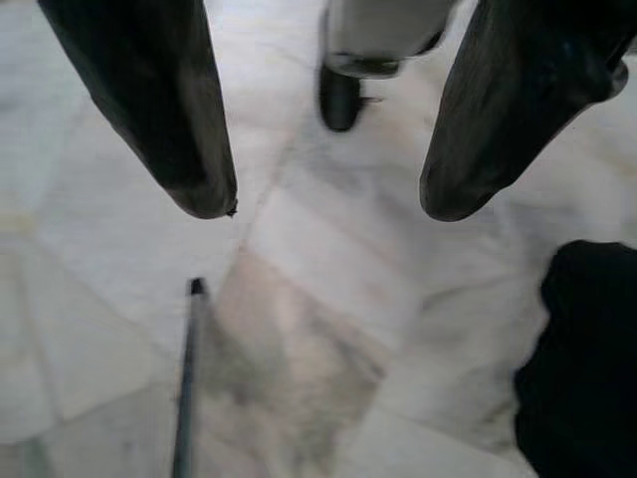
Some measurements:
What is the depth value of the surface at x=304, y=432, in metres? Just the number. 0.659
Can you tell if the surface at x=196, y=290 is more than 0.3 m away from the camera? Yes.
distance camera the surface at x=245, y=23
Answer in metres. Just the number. 0.608
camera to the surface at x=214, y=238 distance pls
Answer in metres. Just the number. 0.634
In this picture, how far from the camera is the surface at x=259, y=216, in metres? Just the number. 0.631
